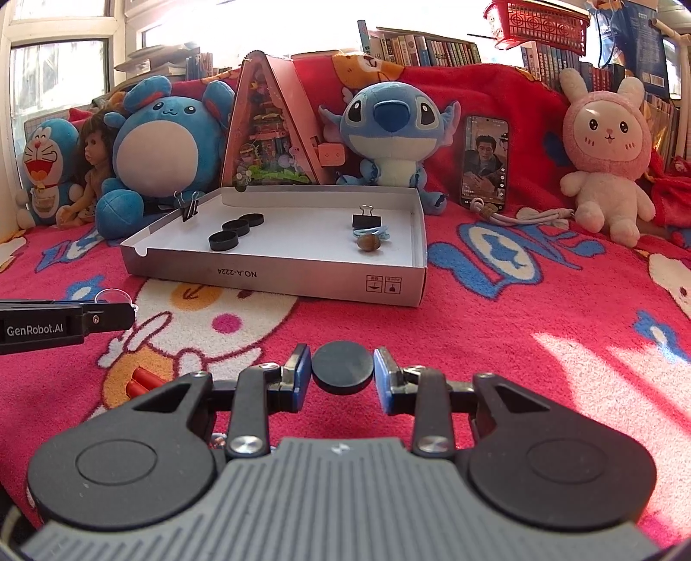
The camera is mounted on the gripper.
Find the depth of the surface at (150, 259).
Answer: 0.278 m
Find the depth of the surface at (423, 282).
Answer: 0.238 m
Find the depth of the surface at (331, 221).
Answer: 0.409 m
Find the depth of the surface at (462, 135).
Answer: 0.473 m
Find the depth of the surface at (587, 277).
Answer: 0.273 m
Find the depth of the surface at (188, 74).
Answer: 0.498 m
